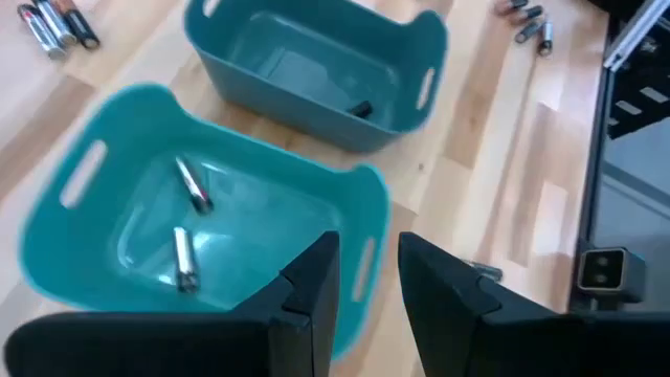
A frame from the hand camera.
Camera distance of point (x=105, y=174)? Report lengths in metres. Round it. Approximately 0.23 metres.
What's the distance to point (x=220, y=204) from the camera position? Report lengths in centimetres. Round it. It's about 29 centimetres away.
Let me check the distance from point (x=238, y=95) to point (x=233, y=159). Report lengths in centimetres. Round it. Roughly 6 centimetres in a straight line.
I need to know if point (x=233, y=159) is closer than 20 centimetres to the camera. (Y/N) N
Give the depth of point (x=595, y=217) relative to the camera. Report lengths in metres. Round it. Estimated at 0.38 metres.
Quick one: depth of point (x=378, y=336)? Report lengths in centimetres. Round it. Roughly 29 centimetres.
